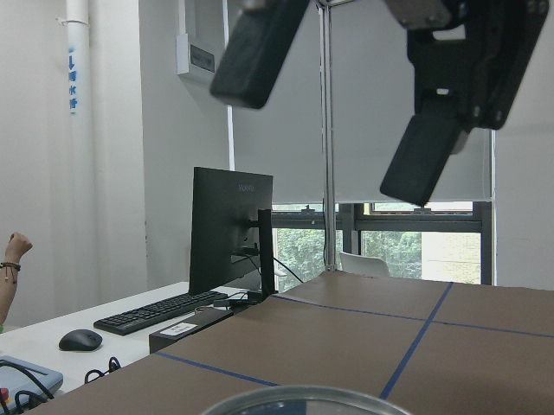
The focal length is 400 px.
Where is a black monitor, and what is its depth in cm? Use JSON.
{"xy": [231, 246], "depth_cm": 114.7}
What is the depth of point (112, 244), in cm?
237.3
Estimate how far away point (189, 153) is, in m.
2.58
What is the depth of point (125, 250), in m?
2.33
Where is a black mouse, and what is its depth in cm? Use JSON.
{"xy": [78, 341], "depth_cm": 100.0}
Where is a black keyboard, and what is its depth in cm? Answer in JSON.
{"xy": [137, 319], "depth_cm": 117.7}
